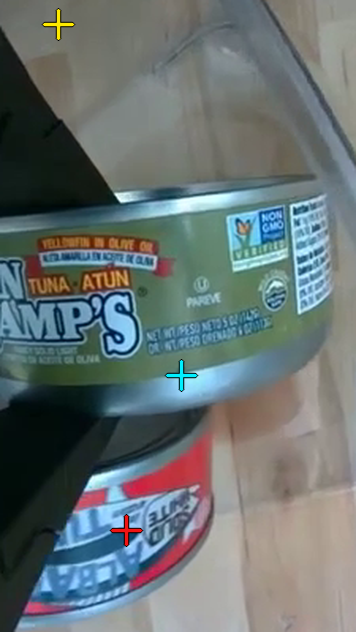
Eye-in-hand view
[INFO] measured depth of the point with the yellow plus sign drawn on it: 17.5 cm
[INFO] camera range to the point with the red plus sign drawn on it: 11.1 cm
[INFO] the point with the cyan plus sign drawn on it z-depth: 8.5 cm
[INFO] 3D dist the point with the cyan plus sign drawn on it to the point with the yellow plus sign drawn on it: 15.1 cm
